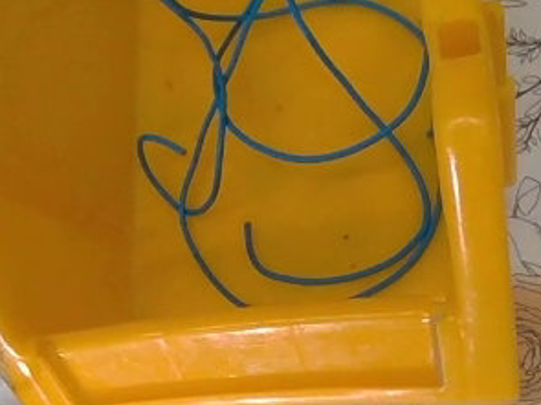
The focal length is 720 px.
Of the point at column 231, row 178 and the point at column 486, row 164, which one is farther from the camera? point at column 231, row 178
nearer the camera? the point at column 131, row 295 or the point at column 290, row 308 point at column 290, row 308
Where along the depth axis is the point at column 72, row 98, counting from the camera? In cm, please. Digits only. 20.4
I'm trying to figure out if the point at column 233, row 43 or the point at column 402, row 147 is closer to the camera. Which? point at column 402, row 147
